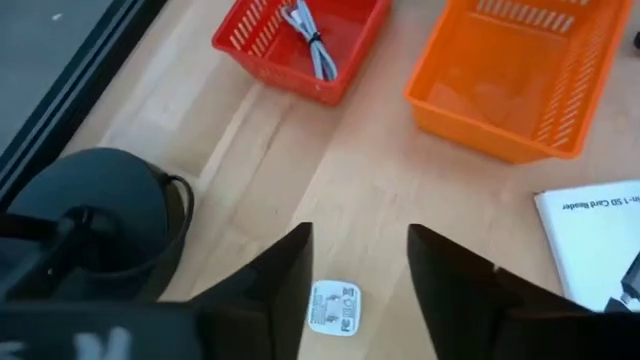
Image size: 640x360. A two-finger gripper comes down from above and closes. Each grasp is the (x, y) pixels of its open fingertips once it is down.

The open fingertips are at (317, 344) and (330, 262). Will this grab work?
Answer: Yes

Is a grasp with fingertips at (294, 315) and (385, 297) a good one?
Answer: Yes

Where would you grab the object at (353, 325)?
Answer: [[306, 297], [376, 313]]

